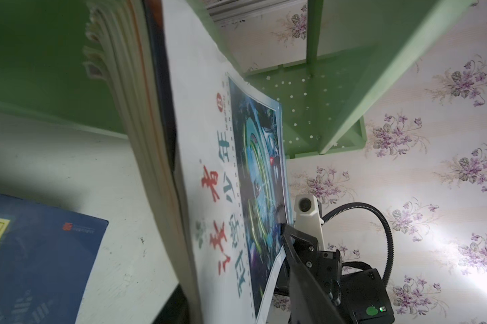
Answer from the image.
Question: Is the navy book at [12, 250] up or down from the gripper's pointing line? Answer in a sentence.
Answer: It's down.

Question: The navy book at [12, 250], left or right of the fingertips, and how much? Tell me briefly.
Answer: Just about 157 millimetres left.

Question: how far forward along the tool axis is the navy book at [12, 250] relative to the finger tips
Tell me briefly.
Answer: 48 millimetres forward.

